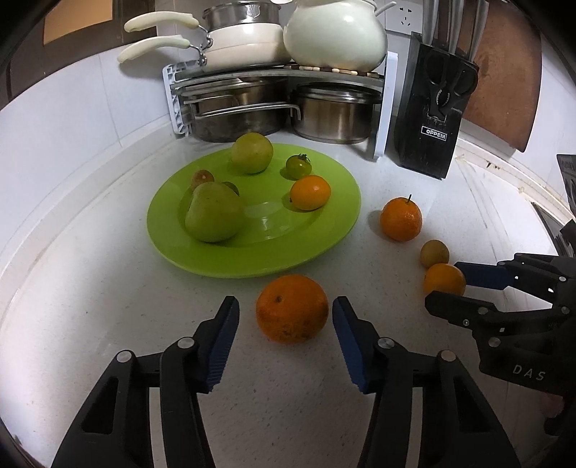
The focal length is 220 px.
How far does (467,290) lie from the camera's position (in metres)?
0.15

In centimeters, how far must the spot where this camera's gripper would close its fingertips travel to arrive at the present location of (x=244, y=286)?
4.4

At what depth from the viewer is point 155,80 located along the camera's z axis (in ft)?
0.95

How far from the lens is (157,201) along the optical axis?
209mm

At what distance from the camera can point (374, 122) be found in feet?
1.11

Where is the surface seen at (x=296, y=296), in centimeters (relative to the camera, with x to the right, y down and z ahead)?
(0.6, 2.8, 11.6)

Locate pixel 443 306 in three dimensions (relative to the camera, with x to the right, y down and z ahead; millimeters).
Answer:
(104, 41, 114)

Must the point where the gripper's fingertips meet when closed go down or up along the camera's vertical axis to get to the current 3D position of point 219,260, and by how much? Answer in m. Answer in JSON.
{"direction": "up", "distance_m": 0.023}

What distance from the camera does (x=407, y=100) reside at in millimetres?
236

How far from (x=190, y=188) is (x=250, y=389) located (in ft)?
0.71

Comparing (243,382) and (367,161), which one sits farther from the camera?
(367,161)

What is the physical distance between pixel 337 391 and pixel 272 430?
0.04m

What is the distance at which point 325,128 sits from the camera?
323 mm

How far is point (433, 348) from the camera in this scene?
0.393 ft

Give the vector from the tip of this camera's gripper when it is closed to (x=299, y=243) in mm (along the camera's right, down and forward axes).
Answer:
(11, -35, 42)

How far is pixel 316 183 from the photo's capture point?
7.71 inches

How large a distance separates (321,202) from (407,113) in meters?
0.21

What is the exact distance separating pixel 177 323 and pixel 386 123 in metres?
0.32

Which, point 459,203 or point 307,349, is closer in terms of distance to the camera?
point 307,349

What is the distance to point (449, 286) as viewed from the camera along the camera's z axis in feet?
0.42

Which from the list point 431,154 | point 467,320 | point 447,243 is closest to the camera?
point 467,320

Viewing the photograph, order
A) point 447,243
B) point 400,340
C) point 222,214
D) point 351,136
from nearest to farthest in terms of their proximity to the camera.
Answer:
point 400,340 → point 222,214 → point 447,243 → point 351,136

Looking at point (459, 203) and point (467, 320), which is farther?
point (459, 203)

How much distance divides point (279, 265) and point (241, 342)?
59mm

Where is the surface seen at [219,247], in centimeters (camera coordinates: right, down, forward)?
(-5.3, 0.2, 17.3)

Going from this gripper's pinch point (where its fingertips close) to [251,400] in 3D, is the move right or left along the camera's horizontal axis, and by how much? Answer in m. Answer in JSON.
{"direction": "left", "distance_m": 0.020}
